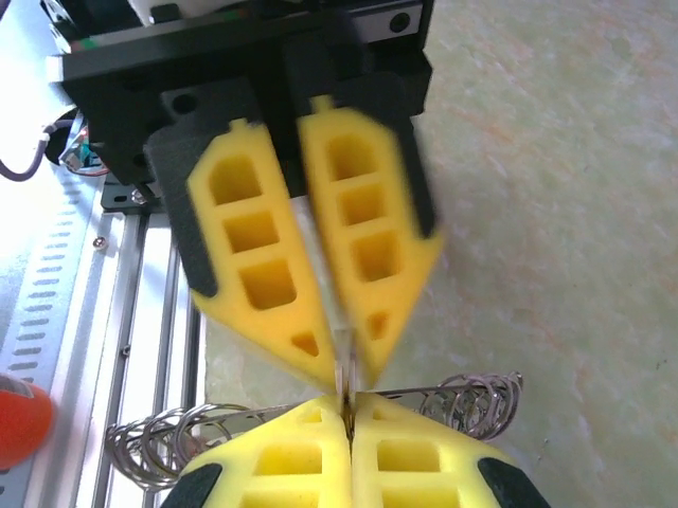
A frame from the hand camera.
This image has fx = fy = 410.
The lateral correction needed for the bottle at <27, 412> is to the left.
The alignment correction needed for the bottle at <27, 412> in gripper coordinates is 18.6 cm to the left and 11.2 cm down.
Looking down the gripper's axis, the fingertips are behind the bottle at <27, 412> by 10.9 cm.
